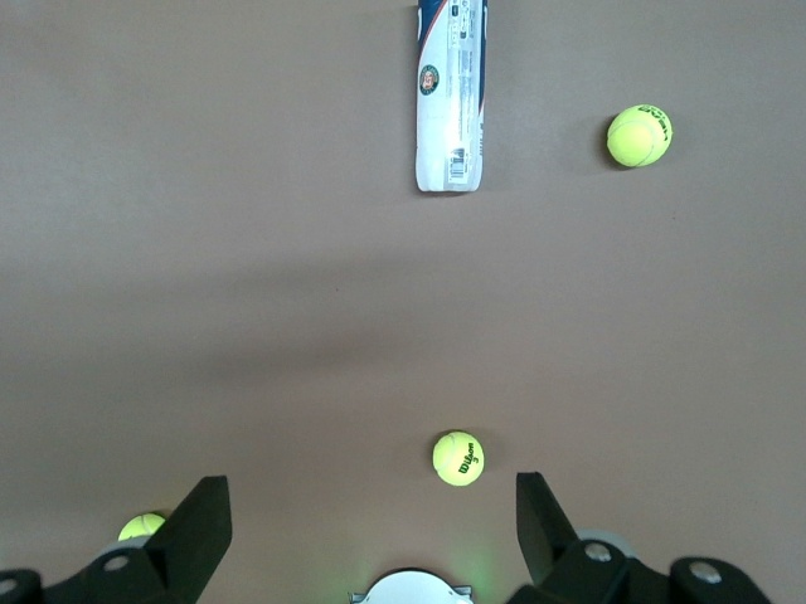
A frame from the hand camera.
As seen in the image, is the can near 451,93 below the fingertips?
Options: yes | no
no
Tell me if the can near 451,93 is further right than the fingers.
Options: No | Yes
Yes
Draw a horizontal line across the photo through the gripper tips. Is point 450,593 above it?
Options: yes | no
no
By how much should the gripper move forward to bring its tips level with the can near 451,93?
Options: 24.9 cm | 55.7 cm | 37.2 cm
37.2 cm
